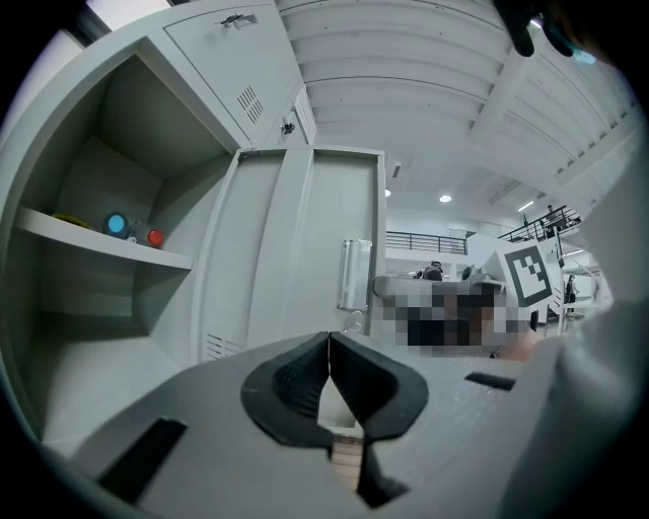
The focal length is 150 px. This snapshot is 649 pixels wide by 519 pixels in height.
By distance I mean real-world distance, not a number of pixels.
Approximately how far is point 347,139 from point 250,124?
154.9 centimetres

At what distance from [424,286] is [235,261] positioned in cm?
23.5

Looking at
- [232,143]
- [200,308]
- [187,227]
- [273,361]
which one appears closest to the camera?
[273,361]

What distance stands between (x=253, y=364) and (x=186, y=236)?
0.307 meters

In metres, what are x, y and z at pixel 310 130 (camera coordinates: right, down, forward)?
(-0.061, -0.522, 0.518)

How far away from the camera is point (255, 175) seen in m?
0.227

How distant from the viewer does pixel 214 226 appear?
0.664 feet

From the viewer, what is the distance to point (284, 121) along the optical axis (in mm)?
333

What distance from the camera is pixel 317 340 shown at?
95mm

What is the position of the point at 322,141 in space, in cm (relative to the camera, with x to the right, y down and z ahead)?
(-2.9, -125.6, 141.8)

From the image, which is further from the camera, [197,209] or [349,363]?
[197,209]

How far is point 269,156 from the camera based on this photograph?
23.2 cm

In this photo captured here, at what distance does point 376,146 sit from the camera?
1.400 meters

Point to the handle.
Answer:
(354,275)

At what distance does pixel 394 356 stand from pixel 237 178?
31.0cm

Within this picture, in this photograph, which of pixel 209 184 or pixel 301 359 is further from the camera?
pixel 209 184

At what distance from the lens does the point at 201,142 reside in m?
0.207

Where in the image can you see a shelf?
(102, 248)

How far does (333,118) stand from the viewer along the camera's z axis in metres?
1.371
